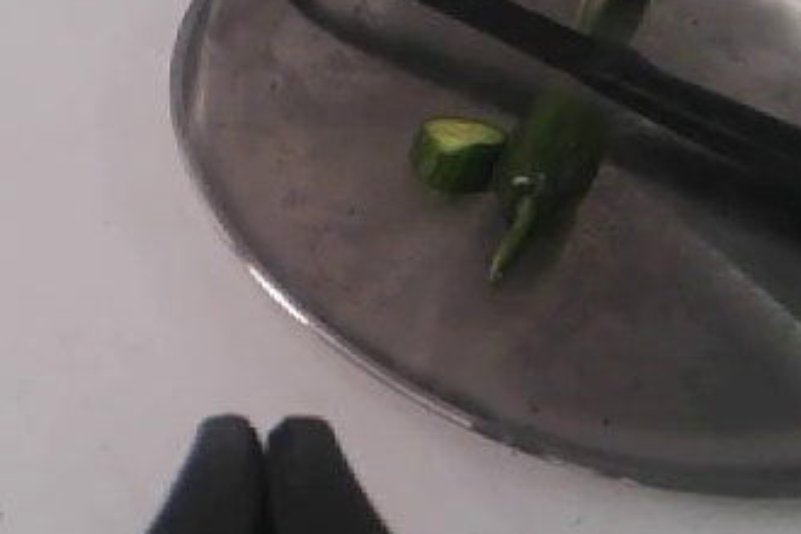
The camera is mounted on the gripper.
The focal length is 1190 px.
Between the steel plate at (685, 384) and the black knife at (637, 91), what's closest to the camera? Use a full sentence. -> In the depth comparison of the steel plate at (685, 384) and the black knife at (637, 91), the closer one is the steel plate.
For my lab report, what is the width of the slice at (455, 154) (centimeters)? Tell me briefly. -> Measured across, the slice at (455, 154) comes to 2.5 cm.
